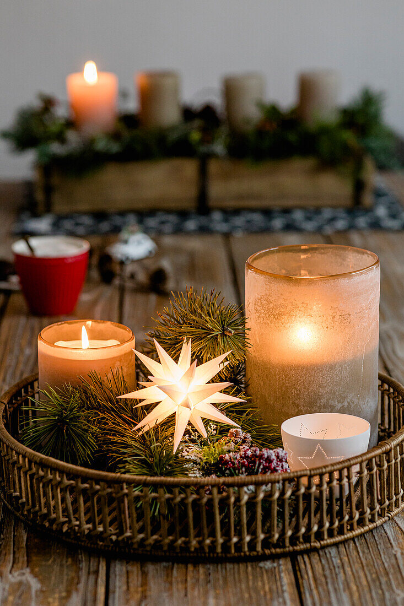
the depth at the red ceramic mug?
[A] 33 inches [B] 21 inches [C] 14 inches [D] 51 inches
D
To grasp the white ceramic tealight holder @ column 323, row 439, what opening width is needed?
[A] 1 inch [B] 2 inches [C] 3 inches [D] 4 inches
C
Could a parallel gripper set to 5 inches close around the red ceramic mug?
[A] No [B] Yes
B
